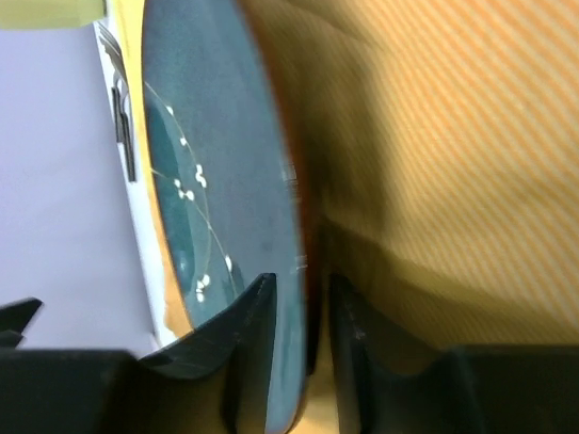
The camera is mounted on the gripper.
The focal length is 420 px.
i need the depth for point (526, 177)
Around 8.0 centimeters.
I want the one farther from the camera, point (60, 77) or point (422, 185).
Point (60, 77) is further away.
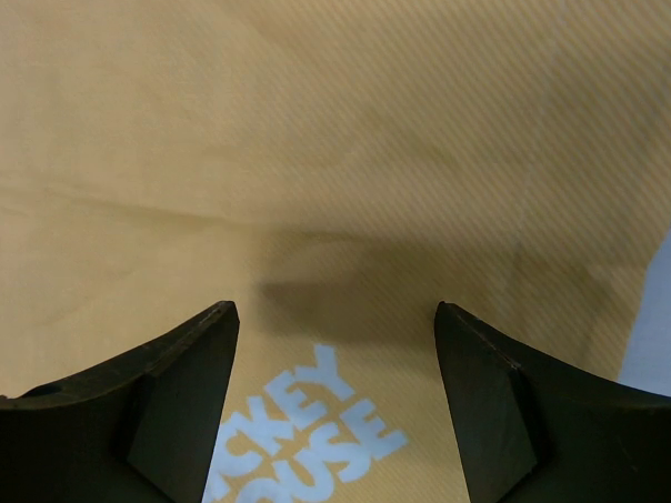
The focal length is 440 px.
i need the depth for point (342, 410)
Around 17.0 centimeters.
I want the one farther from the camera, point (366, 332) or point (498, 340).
Point (366, 332) is further away.
